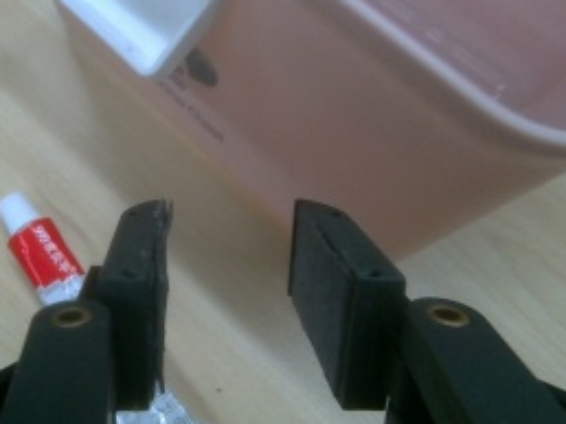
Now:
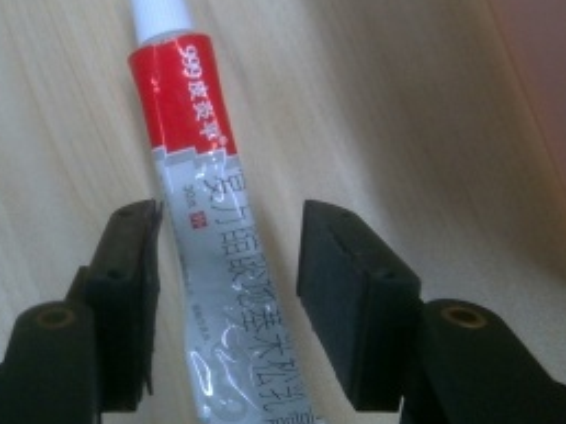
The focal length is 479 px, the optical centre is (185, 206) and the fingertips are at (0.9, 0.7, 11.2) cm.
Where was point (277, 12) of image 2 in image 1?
[90, 192]
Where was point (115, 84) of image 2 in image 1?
[7, 266]
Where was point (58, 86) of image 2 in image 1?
out of view
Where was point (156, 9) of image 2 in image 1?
[16, 214]
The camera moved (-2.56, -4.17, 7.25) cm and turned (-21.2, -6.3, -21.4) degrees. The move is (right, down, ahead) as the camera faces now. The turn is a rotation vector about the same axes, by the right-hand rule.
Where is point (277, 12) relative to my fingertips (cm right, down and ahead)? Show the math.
Match in image 1: (90, 192)
Lens distortion: small
Without the rotation = (90, 192) rotated by (21.2, 6.3, 21.4) degrees = (184, -18)
Parallax in x = 184 − 277 = -93 px
Pixels from centre = 184 − 185 = -1 px
Depth = (focal length × move right − pixels from centre × move ahead) ÷ parallax = (479 × (-2.56) − (-1) × 7.25) ÷ (-93) = (-1226.24 − (-7.25)) ÷ (-93) = -1218.99 ÷ (-93) = 13.1 cm
Right of the camera = (x − centre x) × depth ÷ focal length = (277 − 185) × 13.1 ÷ 479 = 2.5 cm
Down from the camera = (y − centre y) × depth ÷ focal length = (12 − 206) × 13.1 ÷ 479 = -5.3 cm
From the fingertips = (right, down, depth) − fingertips = (2.5, -5.3, 13.1) − (0.9, 0.7, 11.2) = (1.6, -6.0, 1.9) cm
Between the fingers? no
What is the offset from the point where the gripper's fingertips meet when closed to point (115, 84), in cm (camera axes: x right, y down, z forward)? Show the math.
Match in image 1: (7, 266)
Lens distortion: small
Without the rotation = (7, 266) rotated by (21.2, 6.3, 21.4) degrees = (81, 30)
Parallax in y = 30 − 84 = -54 px
Pixels from centre = 30 − 206 = -176 px
Depth = (focal length × move down − pixels from centre × move ahead) ÷ parallax = (479 × (-4.17) − (-176) × 7.25) ÷ (-54) = (-1997.43 − (-1276)) ÷ (-54) = -721.43 ÷ (-54) = 13.4 cm
Right of the camera = (x − centre x) × depth ÷ focal length = (115 − 185) × 13.4 ÷ 479 = -2.0 cm
Down from the camera = (y − centre y) × depth ÷ focal length = (84 − 206) × 13.4 ÷ 479 = -3.4 cm
From the fingertips = (right, down, depth) − fingertips = (-2.0, -3.4, 13.4) − (0.9, 0.7, 11.2) = (-2.9, -4.1, 2.2) cm
Between the fingers? no
